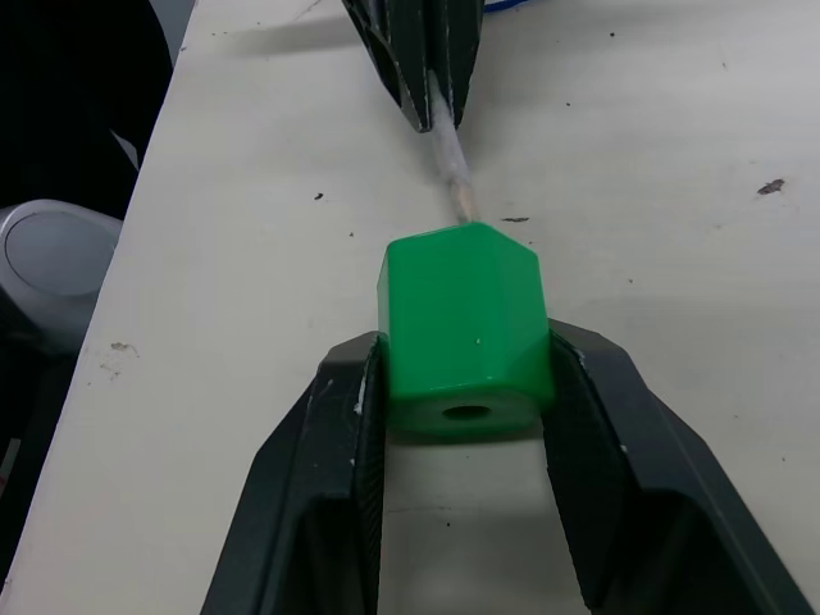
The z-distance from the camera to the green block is 7.9 cm.
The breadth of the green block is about 2.8 cm.
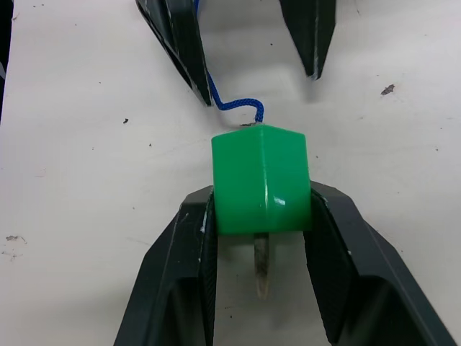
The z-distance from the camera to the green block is 7.7 cm.
